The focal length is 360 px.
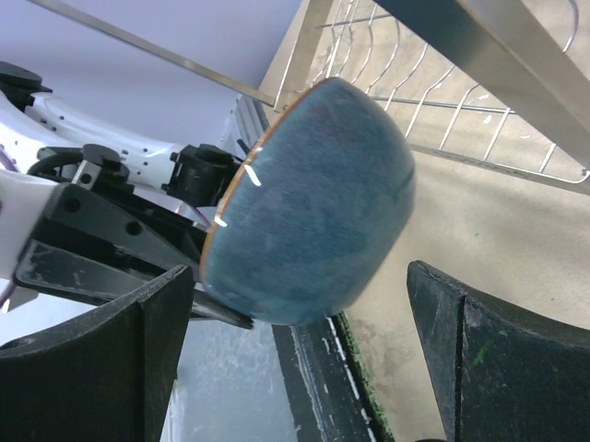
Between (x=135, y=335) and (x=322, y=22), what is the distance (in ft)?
1.399

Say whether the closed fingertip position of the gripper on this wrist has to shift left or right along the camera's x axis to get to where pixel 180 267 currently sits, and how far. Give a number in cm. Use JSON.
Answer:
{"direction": "left", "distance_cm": 4.5}

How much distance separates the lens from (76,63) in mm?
646

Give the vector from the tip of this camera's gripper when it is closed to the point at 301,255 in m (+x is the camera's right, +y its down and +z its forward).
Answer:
(0.001, -0.004, 0.001)

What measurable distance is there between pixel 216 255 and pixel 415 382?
0.763 ft

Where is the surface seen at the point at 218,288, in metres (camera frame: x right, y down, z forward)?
(-0.039, 0.029, 0.168)

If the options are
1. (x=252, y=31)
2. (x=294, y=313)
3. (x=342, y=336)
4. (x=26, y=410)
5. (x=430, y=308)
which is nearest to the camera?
(x=26, y=410)

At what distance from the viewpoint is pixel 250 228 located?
14.7 cm

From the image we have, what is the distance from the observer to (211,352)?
0.658 metres

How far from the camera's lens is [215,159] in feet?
1.681

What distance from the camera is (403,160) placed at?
16.6 cm

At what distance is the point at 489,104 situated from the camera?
0.292 meters

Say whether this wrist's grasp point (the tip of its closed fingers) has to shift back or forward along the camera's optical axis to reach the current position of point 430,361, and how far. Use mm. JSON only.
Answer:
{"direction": "back", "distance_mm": 25}

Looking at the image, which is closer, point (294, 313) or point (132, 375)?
point (132, 375)

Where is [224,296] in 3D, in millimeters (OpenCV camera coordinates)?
(-37, 34, 172)

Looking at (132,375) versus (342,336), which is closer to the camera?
(132,375)

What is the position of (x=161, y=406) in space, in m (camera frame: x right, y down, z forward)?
(-0.044, 0.057, 0.114)

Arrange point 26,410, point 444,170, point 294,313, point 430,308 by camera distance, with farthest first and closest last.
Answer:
point 444,170
point 294,313
point 430,308
point 26,410

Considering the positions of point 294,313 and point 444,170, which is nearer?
point 294,313

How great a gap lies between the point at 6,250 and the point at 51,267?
21 millimetres

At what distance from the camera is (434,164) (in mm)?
329

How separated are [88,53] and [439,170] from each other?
2.133 feet

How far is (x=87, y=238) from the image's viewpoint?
194 mm

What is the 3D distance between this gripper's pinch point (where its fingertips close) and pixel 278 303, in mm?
27

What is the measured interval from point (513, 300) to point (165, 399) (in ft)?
0.767

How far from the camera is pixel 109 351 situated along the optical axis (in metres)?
0.084
